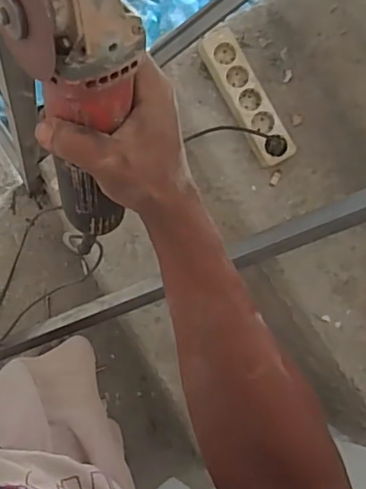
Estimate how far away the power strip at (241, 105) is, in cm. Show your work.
Edges: (209, 32), (281, 162)
Actual size: about 25.3 cm
Size in pixels = sqrt((281 - 209)^2 + (162 - 32)^2) = 149 px
Focal length: about 540 px
Depth = focal length * actual size / size in pixels = 540 * 25.3 / 149 = 91.7 cm
